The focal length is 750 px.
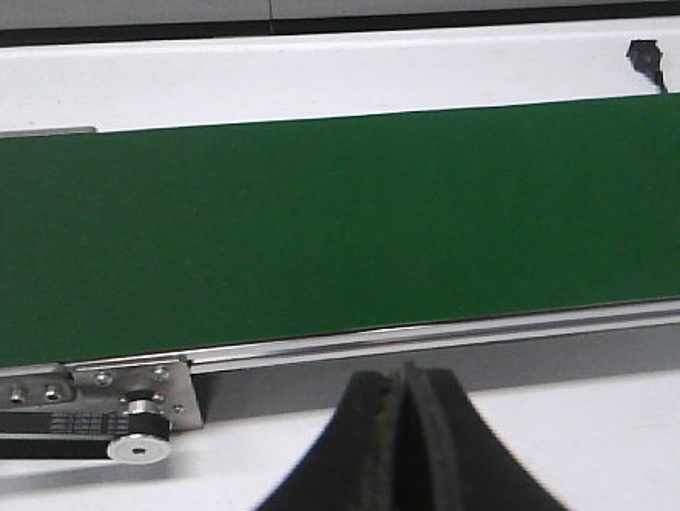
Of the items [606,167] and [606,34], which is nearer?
[606,167]

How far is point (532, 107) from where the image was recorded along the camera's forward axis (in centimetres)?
44.5

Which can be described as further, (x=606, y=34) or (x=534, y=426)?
(x=606, y=34)

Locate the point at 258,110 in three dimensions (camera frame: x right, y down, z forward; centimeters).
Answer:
(-5.8, -10.4, 55.0)

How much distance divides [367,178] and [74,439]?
19.2 centimetres

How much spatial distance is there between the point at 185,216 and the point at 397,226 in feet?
0.358

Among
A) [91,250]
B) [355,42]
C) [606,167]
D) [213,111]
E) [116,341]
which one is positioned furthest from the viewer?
[355,42]

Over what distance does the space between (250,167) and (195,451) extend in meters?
0.152

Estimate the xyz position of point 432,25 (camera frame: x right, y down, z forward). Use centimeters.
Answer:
(7.6, -18.8, 61.3)

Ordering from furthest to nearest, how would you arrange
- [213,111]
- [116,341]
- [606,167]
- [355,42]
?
1. [355,42]
2. [213,111]
3. [606,167]
4. [116,341]

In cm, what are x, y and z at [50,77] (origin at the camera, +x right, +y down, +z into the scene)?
(-21.1, -13.0, 57.4)

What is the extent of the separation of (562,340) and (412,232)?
115mm

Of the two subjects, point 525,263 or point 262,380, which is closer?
point 525,263

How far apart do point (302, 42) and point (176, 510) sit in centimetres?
37.0

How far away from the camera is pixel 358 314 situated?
1.176 feet

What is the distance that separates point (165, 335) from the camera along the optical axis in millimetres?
354

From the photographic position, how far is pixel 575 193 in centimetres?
40.2

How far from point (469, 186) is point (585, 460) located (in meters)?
0.155

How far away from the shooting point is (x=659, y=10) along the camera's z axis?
618 mm

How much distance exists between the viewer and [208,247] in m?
0.385

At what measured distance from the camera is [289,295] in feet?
1.202

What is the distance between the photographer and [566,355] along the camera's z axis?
41.9 centimetres

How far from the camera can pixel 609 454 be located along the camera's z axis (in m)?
0.382
